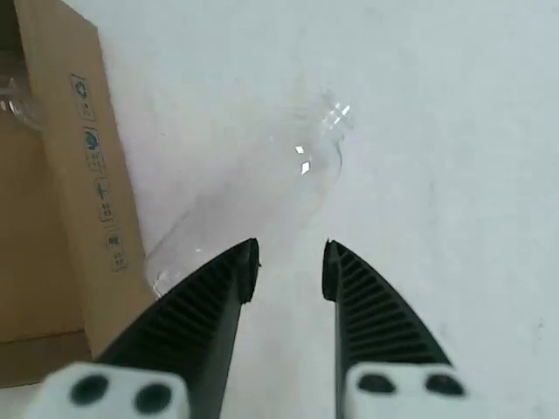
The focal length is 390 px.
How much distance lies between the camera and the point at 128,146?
0.209 m

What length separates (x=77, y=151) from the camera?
171 mm

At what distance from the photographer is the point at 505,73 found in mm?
198

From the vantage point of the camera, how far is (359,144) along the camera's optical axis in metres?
0.203

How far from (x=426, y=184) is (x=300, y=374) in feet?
0.389

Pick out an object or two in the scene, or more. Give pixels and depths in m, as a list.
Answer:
- box (65, 182): 0.158 m

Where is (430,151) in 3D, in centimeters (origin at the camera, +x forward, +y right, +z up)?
(20.2, 7.4, 3.0)

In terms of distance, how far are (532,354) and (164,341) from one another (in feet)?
0.640

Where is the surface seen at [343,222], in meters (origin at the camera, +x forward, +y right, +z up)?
(0.204, 0.030, -0.006)

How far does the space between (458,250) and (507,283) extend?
0.096 feet

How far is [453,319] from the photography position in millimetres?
204

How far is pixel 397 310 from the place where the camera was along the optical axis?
100mm

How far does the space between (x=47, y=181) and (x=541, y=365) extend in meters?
0.274

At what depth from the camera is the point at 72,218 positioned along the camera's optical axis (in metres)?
0.158

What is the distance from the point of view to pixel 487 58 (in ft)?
0.653
